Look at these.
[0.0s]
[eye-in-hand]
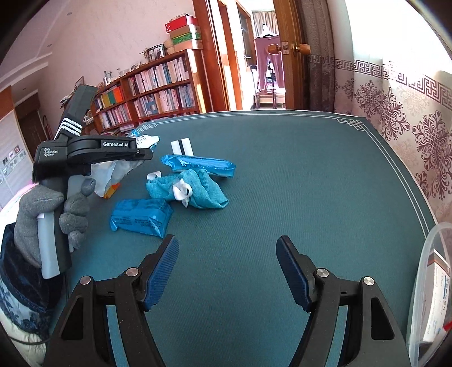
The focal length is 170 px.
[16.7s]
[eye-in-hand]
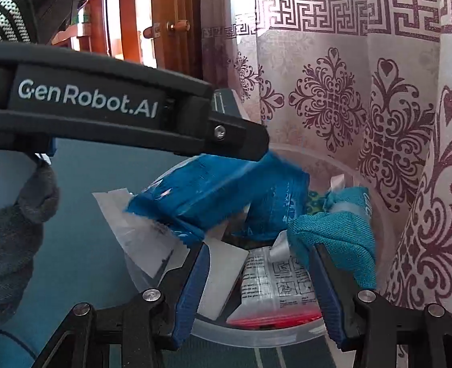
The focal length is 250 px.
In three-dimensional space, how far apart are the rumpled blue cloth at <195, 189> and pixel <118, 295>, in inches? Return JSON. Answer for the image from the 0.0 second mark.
{"estimate_in": 5.4}
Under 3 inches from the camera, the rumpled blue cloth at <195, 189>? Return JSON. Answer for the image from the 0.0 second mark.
{"estimate": false}
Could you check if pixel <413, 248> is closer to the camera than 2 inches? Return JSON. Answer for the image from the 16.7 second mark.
{"estimate": false}
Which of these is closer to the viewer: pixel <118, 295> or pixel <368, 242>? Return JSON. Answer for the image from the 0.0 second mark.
{"estimate": "pixel <118, 295>"}
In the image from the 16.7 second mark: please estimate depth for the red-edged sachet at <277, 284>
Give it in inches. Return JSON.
{"estimate_in": 5.8}
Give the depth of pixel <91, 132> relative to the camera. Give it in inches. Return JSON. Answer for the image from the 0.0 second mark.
{"estimate_in": 69.8}
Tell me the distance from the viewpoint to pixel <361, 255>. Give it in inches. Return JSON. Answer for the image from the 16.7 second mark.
{"estimate_in": 4.7}
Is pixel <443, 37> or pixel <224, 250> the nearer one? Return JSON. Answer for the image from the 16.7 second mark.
{"estimate": "pixel <443, 37>"}
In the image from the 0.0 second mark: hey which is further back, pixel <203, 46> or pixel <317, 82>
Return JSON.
{"estimate": "pixel <203, 46>"}
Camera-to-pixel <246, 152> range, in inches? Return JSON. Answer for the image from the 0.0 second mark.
{"estimate_in": 11.8}
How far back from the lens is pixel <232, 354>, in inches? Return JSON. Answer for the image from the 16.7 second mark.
{"estimate_in": 5.3}
